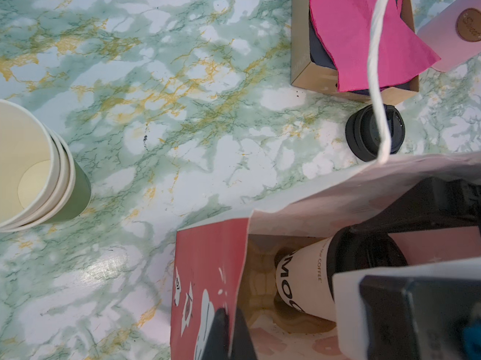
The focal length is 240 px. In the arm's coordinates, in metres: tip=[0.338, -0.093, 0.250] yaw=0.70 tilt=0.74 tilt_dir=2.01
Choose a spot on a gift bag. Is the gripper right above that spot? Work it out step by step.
Gift bag: at (229, 251)
Where the gripper would land: (214, 308)
Error right in the image ~ -0.001 m
Error up in the image ~ 0.025 m
Image right, in the arm's axes = (cos(yaw), sin(yaw)) = (cos(0.70), sin(0.70)) = (0.765, 0.644)
Image up, in the arm's axes = (-sin(yaw), cos(yaw)) = (-0.644, 0.765)
Move = error right * image right + error up * image up = -0.001 * (0.765, 0.644) + 0.025 * (-0.644, 0.765) = (-0.017, 0.018) m
Goal = tip + move = (0.338, -0.093) + (-0.017, 0.018) = (0.321, -0.075) m
Length of the move = sqrt((-0.017)**2 + 0.018**2) = 0.025 m
Lined up (within 0.02 m)? 0.025 >= 0.02, so no
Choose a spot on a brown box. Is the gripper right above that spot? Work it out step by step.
Brown box: at (312, 76)
Where the gripper would land: (214, 308)
Error right in the image ~ 0.189 m
Error up in the image ~ 0.267 m
Image right, in the arm's axes = (cos(yaw), sin(yaw)) = (cos(0.70), sin(0.70)) = (0.765, 0.644)
Image up, in the arm's axes = (-sin(yaw), cos(yaw)) = (-0.644, 0.765)
Move = error right * image right + error up * image up = 0.189 * (0.765, 0.644) + 0.267 * (-0.644, 0.765) = (-0.027, 0.326) m
Goal = tip + move = (0.338, -0.093) + (-0.027, 0.326) = (0.311, 0.233) m
Length of the move = sqrt((-0.027)**2 + 0.326**2) = 0.327 m
Lined up (within 0.02 m)? 0.327 >= 0.02, so no
